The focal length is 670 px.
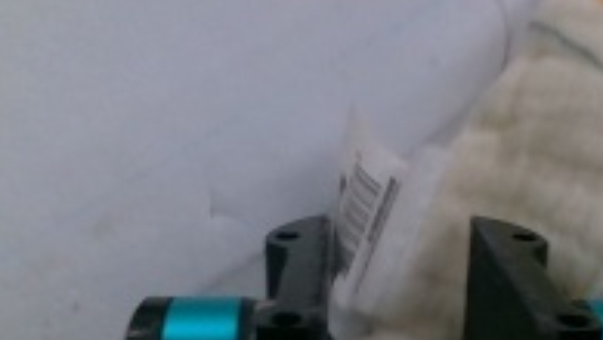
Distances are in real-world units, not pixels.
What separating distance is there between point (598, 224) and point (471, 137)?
0.024 meters

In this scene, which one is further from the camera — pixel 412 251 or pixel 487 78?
pixel 487 78

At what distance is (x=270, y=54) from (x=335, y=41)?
1.3 centimetres

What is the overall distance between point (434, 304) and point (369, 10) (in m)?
0.071

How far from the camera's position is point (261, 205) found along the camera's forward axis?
120 millimetres

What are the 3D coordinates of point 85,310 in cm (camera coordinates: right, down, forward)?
(-3.5, 2.3, 11.0)

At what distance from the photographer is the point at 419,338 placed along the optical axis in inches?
3.58

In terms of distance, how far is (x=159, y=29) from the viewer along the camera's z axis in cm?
13.8

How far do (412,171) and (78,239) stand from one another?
0.189 feet

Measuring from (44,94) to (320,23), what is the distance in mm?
55

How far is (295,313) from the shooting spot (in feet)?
0.237

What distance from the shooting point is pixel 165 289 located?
11.2 centimetres

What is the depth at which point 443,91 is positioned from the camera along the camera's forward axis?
0.434 ft

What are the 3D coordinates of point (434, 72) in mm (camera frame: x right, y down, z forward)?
(26, -19, 134)

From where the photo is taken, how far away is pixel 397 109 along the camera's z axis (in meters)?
0.130

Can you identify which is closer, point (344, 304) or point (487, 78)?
point (344, 304)

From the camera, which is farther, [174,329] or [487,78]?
[487,78]

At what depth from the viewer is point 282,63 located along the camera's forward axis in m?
0.134

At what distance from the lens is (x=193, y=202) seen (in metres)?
0.120

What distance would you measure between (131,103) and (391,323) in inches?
2.63

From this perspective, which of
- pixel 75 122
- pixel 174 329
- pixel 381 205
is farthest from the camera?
pixel 75 122

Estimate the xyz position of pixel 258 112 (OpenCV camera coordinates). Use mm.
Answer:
(-8, -10, 129)

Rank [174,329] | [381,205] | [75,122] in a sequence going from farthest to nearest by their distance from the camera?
[75,122] → [381,205] → [174,329]
